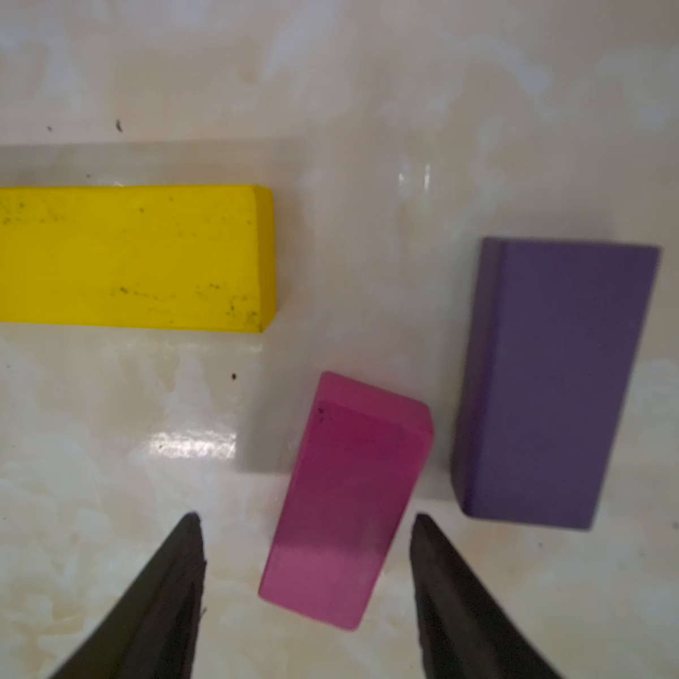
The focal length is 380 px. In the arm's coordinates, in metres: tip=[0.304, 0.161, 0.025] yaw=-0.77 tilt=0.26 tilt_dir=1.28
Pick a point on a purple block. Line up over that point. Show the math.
Purple block: at (546, 376)
Going straight down, the gripper lands at: (318, 542)
Gap right in the image ≈ 0.049 m
Gap up in the image ≈ 0.044 m
Image right, in the arm's axes = (cos(yaw), sin(yaw)) = (cos(-0.77), sin(-0.77)) = (0.718, -0.696)
Image up, in the arm's axes = (-sin(yaw), cos(yaw)) = (0.696, 0.718)
Move = gap right × image right + gap up × image up = 0.049 × (0.718, -0.696) + 0.044 × (0.696, 0.718) = (0.066, -0.003) m
Target = tip + move = (0.304, 0.161) + (0.066, -0.003) = (0.370, 0.158) m
Length of the move = √(0.066² + (-0.003)²) = 0.066 m
Lined up before the move (within 0.02 m)? 0.066 ≥ 0.02, so no
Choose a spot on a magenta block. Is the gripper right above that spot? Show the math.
Magenta block: at (346, 494)
Going straight down, the gripper lands at: (318, 542)
Gap right in the image ≈ 0.007 m
Gap up in the image ≈ 0.014 m
Image right, in the arm's axes = (cos(yaw), sin(yaw)) = (cos(-0.77), sin(-0.77)) = (0.718, -0.696)
Image up, in the arm's axes = (-sin(yaw), cos(yaw)) = (0.696, 0.718)
Move = gap right × image right + gap up × image up = 0.007 × (0.718, -0.696) + 0.014 × (0.696, 0.718) = (0.015, 0.005) m
Target = tip + move = (0.304, 0.161) + (0.015, 0.005) = (0.319, 0.166) m
Length of the move = √(0.015² + 0.005²) = 0.016 m
Lined up (within 0.02 m)? 0.016 < 0.02, so yes
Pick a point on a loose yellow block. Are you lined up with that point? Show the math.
Loose yellow block: at (83, 258)
Going straight down, the gripper lands at: (318, 542)
Gap right in the image ≈ -0.057 m
Gap up in the image ≈ 0.066 m
Image right, in the arm's axes = (cos(yaw), sin(yaw)) = (cos(-0.77), sin(-0.77)) = (0.718, -0.696)
Image up, in the arm's axes = (-sin(yaw), cos(yaw)) = (0.696, 0.718)
Move = gap right × image right + gap up × image up = -0.057 × (0.718, -0.696) + 0.066 × (0.696, 0.718) = (0.005, 0.087) m
Target = tip + move = (0.304, 0.161) + (0.005, 0.087) = (0.309, 0.248) m
Length of the move = √(0.005² + 0.087²) = 0.087 m
Lined up (within 0.02 m)? 0.087 ≥ 0.02, so no
